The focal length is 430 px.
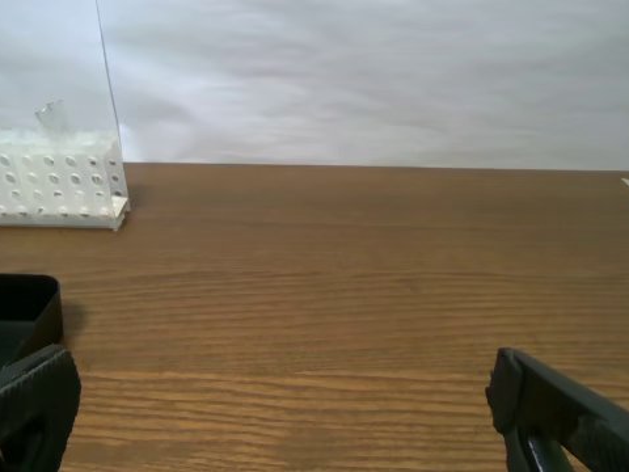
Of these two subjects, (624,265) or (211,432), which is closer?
(211,432)

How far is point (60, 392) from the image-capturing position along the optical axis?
0.289 ft

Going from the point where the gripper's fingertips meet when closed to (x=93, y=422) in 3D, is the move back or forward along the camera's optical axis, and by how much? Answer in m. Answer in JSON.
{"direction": "forward", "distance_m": 0.165}

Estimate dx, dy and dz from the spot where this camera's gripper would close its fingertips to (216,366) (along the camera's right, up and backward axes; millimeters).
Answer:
(-65, -65, -213)

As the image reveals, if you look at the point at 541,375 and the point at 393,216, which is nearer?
the point at 541,375

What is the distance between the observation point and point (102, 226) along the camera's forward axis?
45.5 cm

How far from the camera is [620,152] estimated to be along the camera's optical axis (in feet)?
2.235

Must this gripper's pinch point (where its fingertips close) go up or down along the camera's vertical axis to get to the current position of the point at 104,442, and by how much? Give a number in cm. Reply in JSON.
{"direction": "down", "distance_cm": 9.6}

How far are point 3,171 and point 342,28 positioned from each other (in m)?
0.427

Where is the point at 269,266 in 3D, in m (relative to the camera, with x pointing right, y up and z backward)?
(-0.045, -0.031, -0.423)

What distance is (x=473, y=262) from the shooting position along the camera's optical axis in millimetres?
456

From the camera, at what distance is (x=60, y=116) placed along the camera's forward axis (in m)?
0.554

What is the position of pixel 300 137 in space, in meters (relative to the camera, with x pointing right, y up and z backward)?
(-0.021, 0.142, -0.618)

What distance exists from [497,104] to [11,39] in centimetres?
65.1

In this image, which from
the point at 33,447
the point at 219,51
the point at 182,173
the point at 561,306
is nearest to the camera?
the point at 33,447

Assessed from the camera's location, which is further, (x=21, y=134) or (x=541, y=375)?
(x=21, y=134)

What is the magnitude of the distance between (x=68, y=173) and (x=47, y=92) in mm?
212

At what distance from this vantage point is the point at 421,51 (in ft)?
1.883

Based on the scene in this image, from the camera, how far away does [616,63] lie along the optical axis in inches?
23.97

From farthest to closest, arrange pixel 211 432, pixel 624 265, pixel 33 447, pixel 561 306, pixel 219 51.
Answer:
pixel 219 51 > pixel 624 265 > pixel 561 306 > pixel 211 432 > pixel 33 447

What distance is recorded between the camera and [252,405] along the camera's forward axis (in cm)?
28.6

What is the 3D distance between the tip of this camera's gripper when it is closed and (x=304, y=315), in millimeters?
271

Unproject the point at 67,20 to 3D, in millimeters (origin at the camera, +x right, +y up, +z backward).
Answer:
(-307, 268, -510)

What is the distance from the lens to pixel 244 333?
344mm

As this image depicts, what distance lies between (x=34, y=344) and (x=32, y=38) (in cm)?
43.7

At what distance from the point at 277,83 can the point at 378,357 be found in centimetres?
39.7

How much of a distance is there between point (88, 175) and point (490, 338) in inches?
16.06
